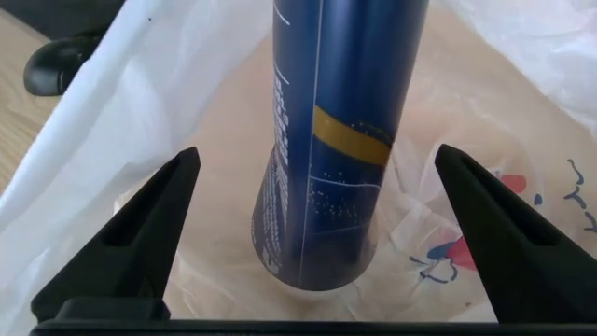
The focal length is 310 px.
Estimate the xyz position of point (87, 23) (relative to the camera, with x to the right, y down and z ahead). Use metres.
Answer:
(-0.247, -0.169, 0.352)

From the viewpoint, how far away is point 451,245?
14.9cm

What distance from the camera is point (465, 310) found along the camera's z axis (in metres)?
0.128

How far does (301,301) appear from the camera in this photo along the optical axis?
13.8cm

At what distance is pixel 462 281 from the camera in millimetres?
137

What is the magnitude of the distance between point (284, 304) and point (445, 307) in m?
0.069

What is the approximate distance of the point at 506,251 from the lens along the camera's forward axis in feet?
0.256

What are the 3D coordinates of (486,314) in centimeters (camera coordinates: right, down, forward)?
(8.0, 6.2, 12.8)

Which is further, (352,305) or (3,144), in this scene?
(3,144)

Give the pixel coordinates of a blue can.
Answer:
(336, 140)

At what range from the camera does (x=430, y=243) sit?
15.1 centimetres

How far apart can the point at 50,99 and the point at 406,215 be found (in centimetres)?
30.5

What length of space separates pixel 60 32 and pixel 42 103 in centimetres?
13.1

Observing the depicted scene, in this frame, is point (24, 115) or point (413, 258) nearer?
point (413, 258)

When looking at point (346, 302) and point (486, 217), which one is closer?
point (486, 217)

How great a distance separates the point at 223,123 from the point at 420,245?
16.4cm

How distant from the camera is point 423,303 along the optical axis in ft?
0.431

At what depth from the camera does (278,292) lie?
143 mm
